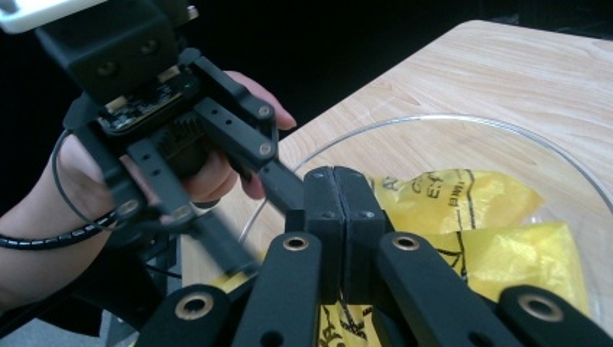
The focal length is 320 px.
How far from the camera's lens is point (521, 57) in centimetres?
41.2

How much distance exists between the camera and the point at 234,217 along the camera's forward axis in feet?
1.497

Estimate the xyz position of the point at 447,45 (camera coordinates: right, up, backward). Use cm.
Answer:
(23.0, 20.8, -50.8)

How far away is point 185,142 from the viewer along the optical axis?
0.534 feet

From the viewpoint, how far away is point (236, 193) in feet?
1.623

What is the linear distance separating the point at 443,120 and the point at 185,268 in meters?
0.392

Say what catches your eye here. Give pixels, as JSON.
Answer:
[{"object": "clear glass bowl", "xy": [505, 136]}]

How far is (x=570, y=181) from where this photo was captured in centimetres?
27.5

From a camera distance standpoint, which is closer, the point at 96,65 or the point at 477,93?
the point at 96,65

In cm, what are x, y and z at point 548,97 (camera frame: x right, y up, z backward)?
(27.1, 8.4, -34.8)

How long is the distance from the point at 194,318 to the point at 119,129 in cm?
11.5

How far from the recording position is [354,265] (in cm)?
8.0

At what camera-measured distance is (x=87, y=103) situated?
0.148 meters

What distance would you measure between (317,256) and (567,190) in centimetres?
30.5

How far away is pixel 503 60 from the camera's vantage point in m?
0.424

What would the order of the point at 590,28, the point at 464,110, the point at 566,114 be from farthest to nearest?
the point at 590,28, the point at 464,110, the point at 566,114

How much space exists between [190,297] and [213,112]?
4.24 inches

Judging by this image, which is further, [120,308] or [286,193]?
[120,308]
